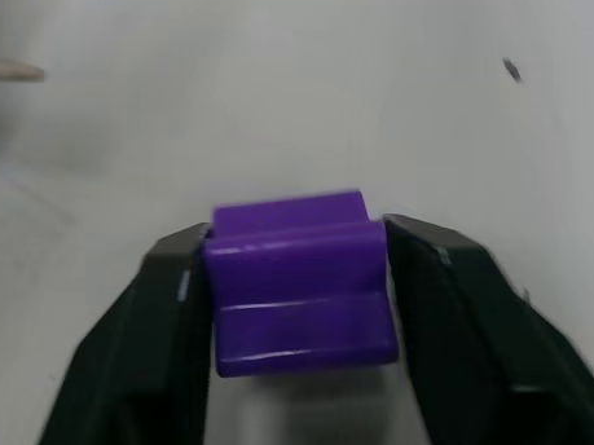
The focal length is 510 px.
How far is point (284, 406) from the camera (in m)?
0.095
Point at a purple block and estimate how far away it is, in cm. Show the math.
Position in the image: (295, 296)
Opposite edges: (212, 294), (386, 276)
Size in pixels = √((386 - 212)² + (294 - 276)²) = 175 px
True size ≈ 3.0 cm
Depth = focal length · true size / size in pixels = 510 · 3.0 / 175 = 8.7 cm
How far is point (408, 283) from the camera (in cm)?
8.5
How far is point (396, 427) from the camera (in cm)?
9.0
